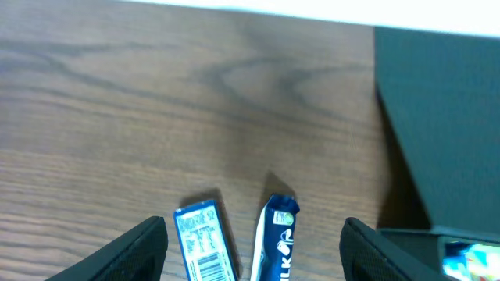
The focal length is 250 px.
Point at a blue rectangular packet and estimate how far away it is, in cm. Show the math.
Pixel: (271, 264)
Endpoints: (255, 236), (293, 241)
Size in pixels = √((293 − 255)² + (241 − 236)²) = 38 px
Physical size ≈ 3.5 cm
Depth = focal length × physical size / size in pixels = 250 × 3.5 / 38 = 23.0 cm
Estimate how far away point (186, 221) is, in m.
0.221
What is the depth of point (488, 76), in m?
0.291
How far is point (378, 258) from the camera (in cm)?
6.8
